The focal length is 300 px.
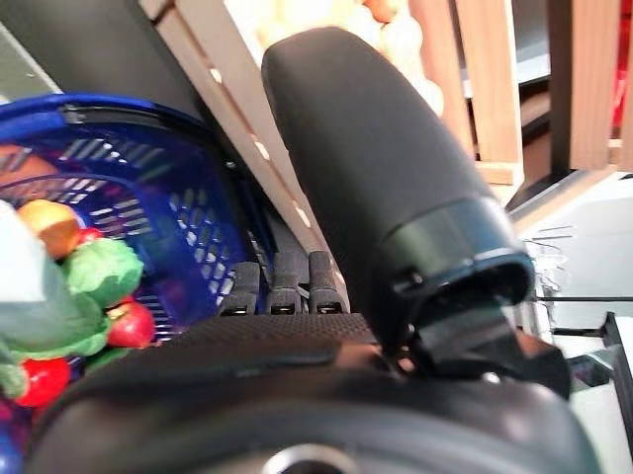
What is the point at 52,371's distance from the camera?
377 millimetres

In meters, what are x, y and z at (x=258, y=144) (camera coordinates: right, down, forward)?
(-0.050, -0.082, 0.282)

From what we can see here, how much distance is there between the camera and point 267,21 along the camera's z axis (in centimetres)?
22.3

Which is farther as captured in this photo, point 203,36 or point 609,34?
point 609,34

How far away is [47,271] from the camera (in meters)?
0.267

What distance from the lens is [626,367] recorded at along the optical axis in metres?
1.375

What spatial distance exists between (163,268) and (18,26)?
419mm

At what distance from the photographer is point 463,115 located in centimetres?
49.4

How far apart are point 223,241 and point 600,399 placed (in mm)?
1999

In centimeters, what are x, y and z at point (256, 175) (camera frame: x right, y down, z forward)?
(-6.1, -6.2, 32.9)

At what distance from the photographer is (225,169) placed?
0.355m

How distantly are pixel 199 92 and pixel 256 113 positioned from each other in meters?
0.075

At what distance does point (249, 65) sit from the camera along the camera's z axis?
21.6cm

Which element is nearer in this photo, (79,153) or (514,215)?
(79,153)

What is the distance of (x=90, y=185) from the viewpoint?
393mm

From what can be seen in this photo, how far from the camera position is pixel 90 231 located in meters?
0.446

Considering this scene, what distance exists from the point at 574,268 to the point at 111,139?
92.54 inches

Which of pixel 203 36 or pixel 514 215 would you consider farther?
pixel 514 215

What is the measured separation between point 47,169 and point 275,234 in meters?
0.253

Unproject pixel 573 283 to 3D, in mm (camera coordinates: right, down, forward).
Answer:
(1568, 314, 1808)

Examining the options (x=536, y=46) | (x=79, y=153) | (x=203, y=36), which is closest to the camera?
(x=203, y=36)

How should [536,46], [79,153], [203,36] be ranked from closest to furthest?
[203,36] < [79,153] < [536,46]

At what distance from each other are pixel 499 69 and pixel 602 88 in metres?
0.130
